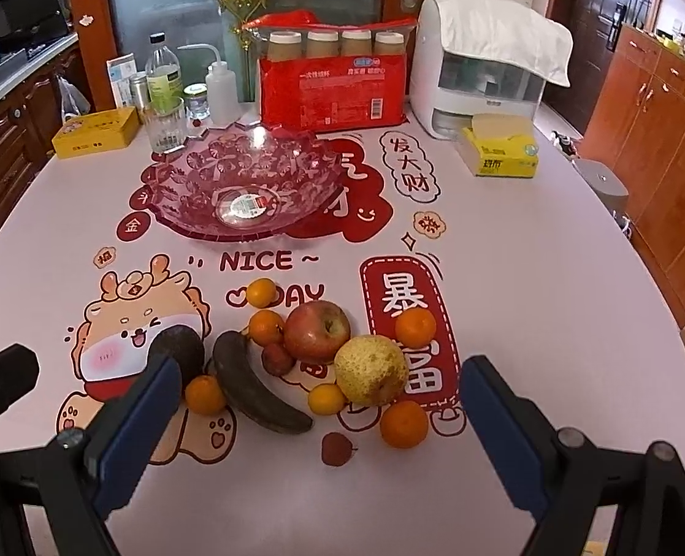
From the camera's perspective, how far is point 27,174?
1.201 metres

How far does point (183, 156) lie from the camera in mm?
510

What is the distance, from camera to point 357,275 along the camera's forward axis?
1.518 ft

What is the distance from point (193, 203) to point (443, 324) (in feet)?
1.252

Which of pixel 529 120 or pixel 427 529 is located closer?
pixel 427 529

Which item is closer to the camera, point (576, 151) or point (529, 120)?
point (529, 120)

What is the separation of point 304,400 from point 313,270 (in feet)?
0.550

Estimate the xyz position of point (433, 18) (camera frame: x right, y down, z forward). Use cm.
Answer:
(16.7, -44.6, 52.3)

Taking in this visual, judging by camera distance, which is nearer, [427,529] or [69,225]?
[427,529]

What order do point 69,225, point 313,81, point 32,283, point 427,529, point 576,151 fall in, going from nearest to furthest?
point 427,529
point 32,283
point 69,225
point 313,81
point 576,151

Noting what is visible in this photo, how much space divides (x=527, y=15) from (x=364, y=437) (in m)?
0.730

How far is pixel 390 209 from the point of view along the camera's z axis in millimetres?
546

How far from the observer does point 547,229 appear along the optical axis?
0.549 meters

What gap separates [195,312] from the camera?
1.341 feet

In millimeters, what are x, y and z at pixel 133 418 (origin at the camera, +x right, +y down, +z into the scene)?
(-53, 37, 81)

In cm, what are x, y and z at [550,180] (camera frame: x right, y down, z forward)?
(41.6, -18.6, 64.5)

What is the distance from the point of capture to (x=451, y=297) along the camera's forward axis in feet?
1.481

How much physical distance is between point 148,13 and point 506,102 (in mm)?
768

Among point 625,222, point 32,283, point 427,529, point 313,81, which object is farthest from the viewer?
point 625,222

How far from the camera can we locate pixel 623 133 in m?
1.565

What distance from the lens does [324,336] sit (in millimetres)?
350

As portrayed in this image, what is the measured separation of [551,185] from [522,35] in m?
0.289

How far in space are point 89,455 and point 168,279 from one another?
0.406 metres
